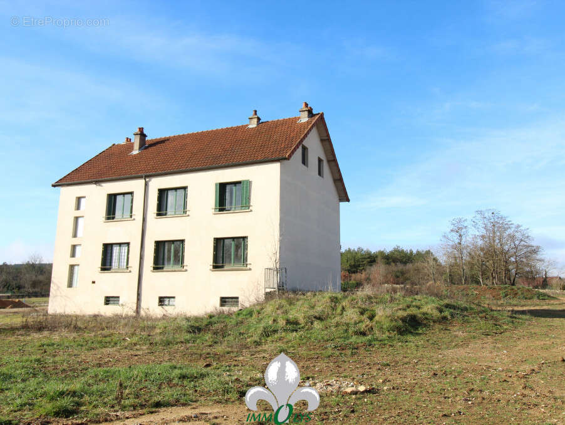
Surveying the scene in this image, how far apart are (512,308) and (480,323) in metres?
9.66

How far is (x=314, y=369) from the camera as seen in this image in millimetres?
9500

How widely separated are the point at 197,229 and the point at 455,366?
1426 centimetres

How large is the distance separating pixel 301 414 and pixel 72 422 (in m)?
3.20

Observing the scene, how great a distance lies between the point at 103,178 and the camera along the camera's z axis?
23719mm

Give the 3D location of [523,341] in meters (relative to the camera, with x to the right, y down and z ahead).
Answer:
(7.34, 3.92, 13.17)

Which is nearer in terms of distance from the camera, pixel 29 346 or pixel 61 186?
pixel 29 346

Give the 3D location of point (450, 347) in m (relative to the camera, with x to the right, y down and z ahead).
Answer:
(4.63, 3.72, 11.91)

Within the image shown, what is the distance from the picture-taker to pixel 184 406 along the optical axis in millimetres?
6785

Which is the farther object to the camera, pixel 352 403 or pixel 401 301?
pixel 401 301

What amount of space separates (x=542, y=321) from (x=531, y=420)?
13.3 metres

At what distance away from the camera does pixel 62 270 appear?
944 inches

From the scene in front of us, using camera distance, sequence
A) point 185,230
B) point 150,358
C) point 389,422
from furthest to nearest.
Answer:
point 185,230, point 150,358, point 389,422

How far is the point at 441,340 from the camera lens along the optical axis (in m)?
12.8

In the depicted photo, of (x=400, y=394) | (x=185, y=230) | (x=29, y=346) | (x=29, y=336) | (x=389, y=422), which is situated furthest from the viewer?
(x=185, y=230)

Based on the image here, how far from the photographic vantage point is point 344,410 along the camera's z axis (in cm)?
641

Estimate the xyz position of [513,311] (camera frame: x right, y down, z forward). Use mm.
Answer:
(10904, 4648, 20375)

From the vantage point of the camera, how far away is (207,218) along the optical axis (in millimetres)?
21047

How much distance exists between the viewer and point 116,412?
21.3ft

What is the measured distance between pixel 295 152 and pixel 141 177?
8.30 meters

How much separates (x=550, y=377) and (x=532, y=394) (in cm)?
172

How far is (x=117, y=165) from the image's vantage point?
81.1 feet

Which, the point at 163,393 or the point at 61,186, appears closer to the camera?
the point at 163,393
